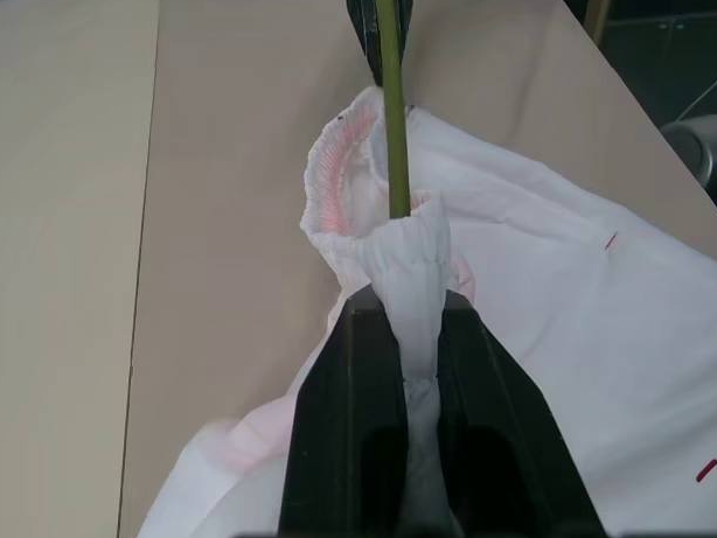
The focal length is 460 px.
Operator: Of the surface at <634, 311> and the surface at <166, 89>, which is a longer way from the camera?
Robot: the surface at <166, 89>
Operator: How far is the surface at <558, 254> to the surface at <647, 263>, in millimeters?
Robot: about 45 mm
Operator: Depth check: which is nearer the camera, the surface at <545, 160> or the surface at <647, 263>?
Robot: the surface at <647, 263>
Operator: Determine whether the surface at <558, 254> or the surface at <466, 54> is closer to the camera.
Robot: the surface at <558, 254>
